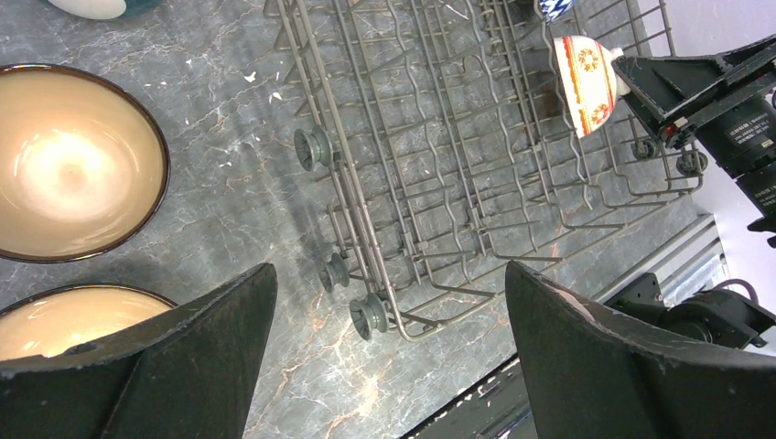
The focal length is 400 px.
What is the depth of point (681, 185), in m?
0.617
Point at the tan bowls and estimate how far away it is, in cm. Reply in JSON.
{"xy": [78, 160], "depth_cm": 26.2}
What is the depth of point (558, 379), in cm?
10.0
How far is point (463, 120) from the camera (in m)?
0.425
